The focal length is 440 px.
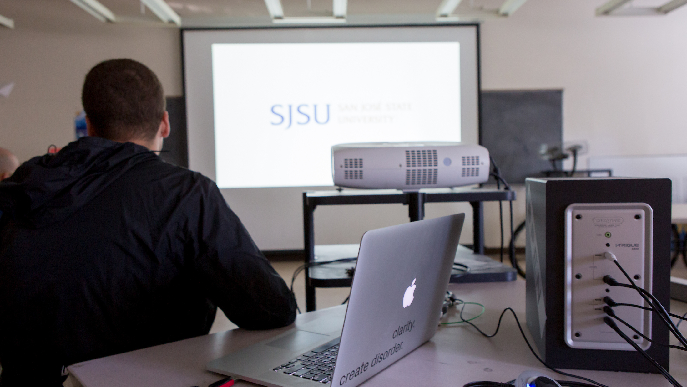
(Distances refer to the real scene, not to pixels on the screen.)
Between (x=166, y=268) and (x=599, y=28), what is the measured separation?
4776 millimetres

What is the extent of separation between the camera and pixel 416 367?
0.74 meters

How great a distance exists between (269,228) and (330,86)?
1.49 metres

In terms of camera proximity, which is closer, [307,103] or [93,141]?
[93,141]

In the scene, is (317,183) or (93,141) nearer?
(93,141)

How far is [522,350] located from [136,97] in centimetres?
105

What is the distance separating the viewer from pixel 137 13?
434 cm

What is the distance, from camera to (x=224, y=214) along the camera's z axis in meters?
1.00

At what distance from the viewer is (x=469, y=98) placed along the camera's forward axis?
4303 millimetres

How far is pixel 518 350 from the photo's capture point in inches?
31.9

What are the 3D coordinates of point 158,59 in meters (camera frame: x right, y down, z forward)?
(-1.76, -1.28, 4.26)

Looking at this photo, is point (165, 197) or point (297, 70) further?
point (297, 70)

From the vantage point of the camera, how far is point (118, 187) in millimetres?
958

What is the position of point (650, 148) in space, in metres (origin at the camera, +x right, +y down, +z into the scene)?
(3.07, -0.45, 4.42)

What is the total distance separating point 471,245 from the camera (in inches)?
81.0

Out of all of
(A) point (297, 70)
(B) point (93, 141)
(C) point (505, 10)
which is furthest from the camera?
(A) point (297, 70)

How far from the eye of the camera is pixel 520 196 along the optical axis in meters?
4.48

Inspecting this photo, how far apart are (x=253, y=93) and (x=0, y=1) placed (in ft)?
8.45

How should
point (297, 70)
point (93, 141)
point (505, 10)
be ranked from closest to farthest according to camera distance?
point (93, 141) → point (505, 10) → point (297, 70)

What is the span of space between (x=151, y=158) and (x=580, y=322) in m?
0.94

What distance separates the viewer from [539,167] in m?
4.38

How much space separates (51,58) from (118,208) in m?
4.26

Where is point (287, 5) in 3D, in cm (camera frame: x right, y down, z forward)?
(-55, -185, 439)
